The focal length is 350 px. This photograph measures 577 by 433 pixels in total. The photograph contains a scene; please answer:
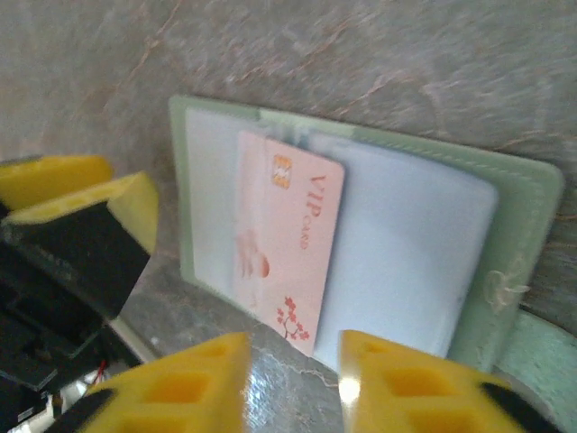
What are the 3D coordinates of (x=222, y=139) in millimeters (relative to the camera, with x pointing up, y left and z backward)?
(33, 31, -157)

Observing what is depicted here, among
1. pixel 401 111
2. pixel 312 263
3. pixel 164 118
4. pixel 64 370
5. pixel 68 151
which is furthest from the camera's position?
pixel 64 370

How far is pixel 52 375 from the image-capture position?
0.502 feet

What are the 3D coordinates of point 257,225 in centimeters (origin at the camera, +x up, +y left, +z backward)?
(-0.5, 1.5, -15.2)

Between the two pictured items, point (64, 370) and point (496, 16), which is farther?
point (64, 370)

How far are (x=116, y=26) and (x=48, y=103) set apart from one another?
0.16m

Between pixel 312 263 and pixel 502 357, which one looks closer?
pixel 502 357

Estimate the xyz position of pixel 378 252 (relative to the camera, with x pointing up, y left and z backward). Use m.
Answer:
(-0.013, -0.029, -0.120)

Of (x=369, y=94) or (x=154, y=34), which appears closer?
(x=369, y=94)

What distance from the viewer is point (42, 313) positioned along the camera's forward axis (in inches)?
5.75

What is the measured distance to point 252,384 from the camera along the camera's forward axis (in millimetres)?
211

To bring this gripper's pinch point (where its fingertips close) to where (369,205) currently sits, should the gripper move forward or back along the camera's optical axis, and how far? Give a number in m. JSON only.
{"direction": "forward", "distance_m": 0.023}

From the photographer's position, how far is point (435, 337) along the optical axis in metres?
0.12

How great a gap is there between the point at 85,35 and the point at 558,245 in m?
0.28

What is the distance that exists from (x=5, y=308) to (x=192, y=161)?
98 millimetres

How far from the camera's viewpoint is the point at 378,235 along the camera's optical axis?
0.12 m

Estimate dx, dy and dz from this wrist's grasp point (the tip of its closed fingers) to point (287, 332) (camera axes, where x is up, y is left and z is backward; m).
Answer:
(-0.017, 0.003, -0.063)

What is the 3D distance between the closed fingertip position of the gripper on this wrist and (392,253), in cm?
4.6

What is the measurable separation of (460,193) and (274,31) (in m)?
0.09

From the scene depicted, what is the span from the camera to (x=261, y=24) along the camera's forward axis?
0.13m

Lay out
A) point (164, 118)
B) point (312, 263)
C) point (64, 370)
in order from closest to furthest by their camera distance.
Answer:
point (312, 263) < point (164, 118) < point (64, 370)

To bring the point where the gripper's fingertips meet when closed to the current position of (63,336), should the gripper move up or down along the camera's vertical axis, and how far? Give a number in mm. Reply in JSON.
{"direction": "down", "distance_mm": 19}

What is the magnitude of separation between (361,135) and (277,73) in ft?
0.14

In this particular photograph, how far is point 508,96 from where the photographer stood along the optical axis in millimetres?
87

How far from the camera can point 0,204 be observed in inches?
7.31

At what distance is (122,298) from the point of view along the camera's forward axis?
16.3cm

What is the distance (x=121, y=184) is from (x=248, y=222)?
65 millimetres
